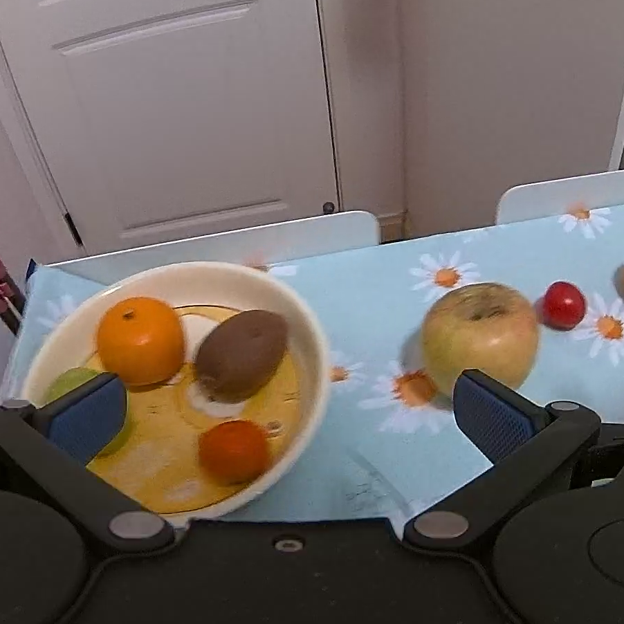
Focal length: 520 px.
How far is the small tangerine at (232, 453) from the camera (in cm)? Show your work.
Real size ≈ 3.9 cm
Endpoints: (199, 460), (271, 446)
Apparent size = √((271 - 199)² + (460 - 446)²) = 73 px
Depth = focal length · real size / apparent size = 520 · 3.9 / 73 = 27.8 cm
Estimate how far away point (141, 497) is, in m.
0.272
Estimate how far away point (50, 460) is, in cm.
7.4
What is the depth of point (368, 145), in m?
1.366
